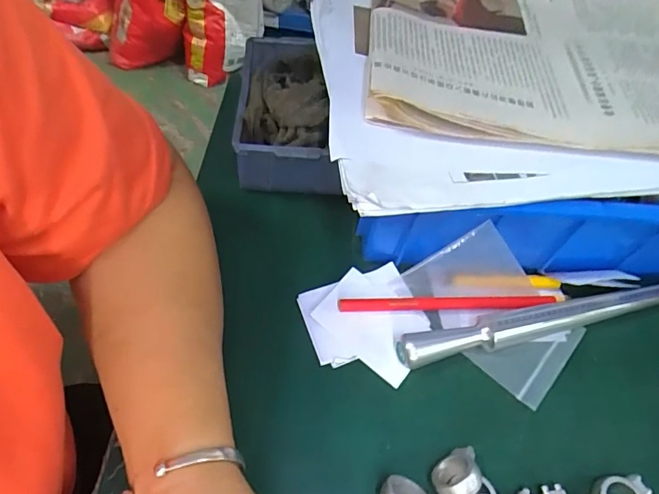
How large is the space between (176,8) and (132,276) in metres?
1.969

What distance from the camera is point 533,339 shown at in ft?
1.044

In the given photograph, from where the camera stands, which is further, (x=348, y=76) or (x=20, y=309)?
(x=348, y=76)

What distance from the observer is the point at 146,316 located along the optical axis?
0.730ft

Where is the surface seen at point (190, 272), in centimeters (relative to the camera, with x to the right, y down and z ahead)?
(-7.7, 1.4, 24.6)

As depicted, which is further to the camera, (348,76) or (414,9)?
(414,9)

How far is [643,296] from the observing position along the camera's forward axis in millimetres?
337

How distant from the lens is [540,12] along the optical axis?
1.219 feet

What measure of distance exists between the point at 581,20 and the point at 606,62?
0.056 m

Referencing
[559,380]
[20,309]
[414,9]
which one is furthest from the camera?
[414,9]

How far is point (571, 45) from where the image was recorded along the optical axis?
34.8cm

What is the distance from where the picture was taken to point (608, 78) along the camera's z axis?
0.327 meters

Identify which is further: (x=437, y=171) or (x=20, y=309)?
(x=437, y=171)

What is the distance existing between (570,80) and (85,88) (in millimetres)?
305

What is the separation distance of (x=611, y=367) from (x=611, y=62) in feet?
0.715

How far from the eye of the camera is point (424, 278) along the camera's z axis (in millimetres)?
325

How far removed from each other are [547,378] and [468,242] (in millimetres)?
104

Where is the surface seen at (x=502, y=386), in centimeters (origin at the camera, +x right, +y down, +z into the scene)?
(11.3, 9.1, 30.3)

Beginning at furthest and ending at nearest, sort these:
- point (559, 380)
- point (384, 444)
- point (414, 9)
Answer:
point (414, 9), point (559, 380), point (384, 444)

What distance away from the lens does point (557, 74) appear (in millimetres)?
324

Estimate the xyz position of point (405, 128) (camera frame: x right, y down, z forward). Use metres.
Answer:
(0.049, -0.078, 0.298)

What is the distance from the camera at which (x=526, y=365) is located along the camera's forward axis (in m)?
0.312

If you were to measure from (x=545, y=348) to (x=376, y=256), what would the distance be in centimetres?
13.2
